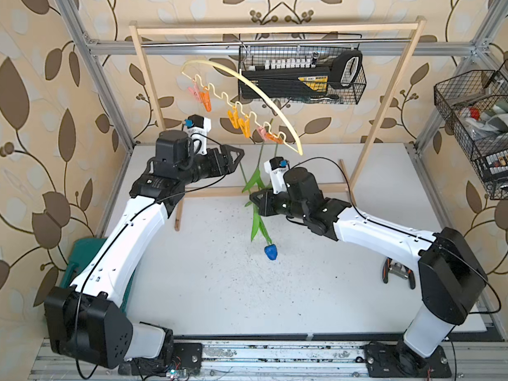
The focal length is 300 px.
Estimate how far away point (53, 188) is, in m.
0.823
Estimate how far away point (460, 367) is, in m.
0.735
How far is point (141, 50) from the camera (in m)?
0.648
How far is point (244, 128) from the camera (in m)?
0.828
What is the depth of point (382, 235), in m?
0.542
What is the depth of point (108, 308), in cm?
40.0
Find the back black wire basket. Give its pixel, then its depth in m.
(299, 68), 0.853 m
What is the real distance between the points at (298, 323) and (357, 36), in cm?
82.3
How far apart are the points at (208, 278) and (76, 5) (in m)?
0.868
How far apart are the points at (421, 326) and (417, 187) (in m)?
0.630
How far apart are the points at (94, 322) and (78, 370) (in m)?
0.066
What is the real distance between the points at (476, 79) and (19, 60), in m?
1.255
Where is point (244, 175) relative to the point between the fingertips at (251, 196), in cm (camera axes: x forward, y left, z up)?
1.5, 2.1, 5.8
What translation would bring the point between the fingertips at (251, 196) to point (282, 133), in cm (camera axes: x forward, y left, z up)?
-8.9, -7.8, 16.2
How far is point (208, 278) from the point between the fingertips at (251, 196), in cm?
27.9
